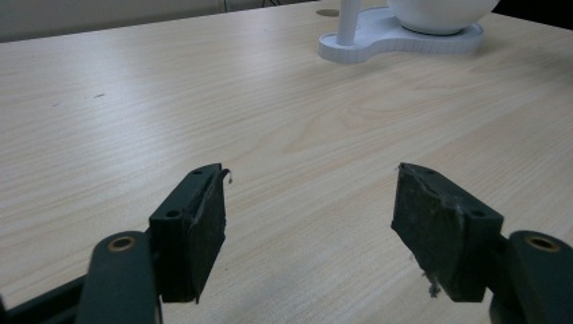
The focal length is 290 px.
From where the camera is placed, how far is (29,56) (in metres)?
0.304

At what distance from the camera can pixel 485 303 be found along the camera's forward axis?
4.11 inches

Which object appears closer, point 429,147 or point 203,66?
point 429,147

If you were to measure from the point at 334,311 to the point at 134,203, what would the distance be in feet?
0.381

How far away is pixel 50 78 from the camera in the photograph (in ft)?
0.871

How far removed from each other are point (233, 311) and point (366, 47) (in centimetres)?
29.7

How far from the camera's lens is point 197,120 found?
0.222m

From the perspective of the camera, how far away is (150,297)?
0.051 m

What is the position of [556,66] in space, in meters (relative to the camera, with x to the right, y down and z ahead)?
(0.303, -0.107, 0.327)

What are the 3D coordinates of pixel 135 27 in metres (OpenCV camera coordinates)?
(-0.203, -0.182, 0.393)

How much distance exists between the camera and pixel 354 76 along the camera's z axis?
0.293 metres

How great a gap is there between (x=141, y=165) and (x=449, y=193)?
170mm

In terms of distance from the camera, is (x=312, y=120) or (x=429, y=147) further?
(x=312, y=120)

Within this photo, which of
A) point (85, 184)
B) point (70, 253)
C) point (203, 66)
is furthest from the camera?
point (203, 66)

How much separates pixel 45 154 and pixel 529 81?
1.390 ft

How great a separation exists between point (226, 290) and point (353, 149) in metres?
0.123

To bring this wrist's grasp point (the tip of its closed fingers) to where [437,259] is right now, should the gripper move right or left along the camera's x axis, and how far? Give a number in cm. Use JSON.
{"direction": "right", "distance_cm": 3.1}

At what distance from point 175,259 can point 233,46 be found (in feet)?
1.064

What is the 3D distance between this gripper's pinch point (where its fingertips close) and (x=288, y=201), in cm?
5.3

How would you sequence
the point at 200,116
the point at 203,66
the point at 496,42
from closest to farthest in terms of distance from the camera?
the point at 200,116, the point at 203,66, the point at 496,42

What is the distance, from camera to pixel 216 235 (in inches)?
3.58

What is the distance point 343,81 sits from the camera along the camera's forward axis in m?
0.283

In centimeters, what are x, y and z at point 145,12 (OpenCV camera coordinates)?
(-69.3, -73.4, 142.7)

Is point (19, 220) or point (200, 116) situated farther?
point (200, 116)

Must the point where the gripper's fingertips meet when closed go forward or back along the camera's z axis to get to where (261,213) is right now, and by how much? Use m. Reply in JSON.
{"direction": "forward", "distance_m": 0.043}

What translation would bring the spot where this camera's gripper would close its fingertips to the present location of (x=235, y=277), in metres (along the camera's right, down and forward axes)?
(-0.032, 0.043, 0.015)

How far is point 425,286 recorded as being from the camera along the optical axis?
0.128 meters
